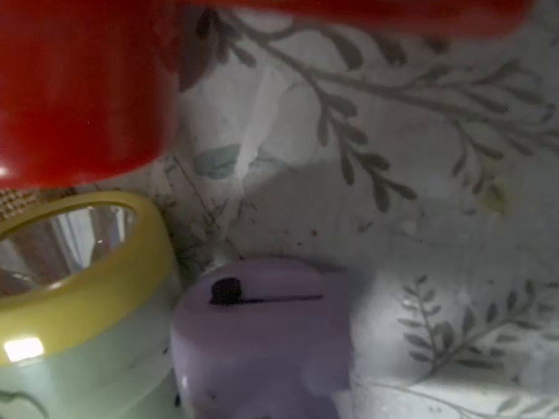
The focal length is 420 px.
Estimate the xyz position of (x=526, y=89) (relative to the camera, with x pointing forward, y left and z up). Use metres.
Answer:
(0.070, -0.041, 0.019)

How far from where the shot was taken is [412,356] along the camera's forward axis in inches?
3.92

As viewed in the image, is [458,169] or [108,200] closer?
[458,169]

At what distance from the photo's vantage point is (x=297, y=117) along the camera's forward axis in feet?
0.28

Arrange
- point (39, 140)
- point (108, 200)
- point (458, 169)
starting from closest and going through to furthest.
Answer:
point (39, 140)
point (458, 169)
point (108, 200)

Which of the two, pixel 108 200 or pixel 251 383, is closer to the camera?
pixel 251 383

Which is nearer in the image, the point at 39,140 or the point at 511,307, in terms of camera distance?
the point at 39,140

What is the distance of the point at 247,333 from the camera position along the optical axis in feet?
0.25

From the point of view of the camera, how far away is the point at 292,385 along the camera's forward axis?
2.96 inches

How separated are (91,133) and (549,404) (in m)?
0.11

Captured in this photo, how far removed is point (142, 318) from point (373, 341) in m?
0.05

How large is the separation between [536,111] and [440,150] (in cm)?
1.6

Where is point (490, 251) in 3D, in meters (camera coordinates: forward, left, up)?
(0.083, -0.042, -0.008)

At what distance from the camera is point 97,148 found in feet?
0.20

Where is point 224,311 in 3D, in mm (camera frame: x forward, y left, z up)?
(82, 11, -19)

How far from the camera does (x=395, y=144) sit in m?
0.08

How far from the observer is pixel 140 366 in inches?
3.36

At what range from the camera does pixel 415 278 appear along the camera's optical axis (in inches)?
3.58

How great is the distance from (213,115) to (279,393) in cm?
5.5

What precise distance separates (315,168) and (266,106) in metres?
0.01

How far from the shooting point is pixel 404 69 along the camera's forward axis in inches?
2.95

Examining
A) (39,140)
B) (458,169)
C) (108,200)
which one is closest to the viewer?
(39,140)
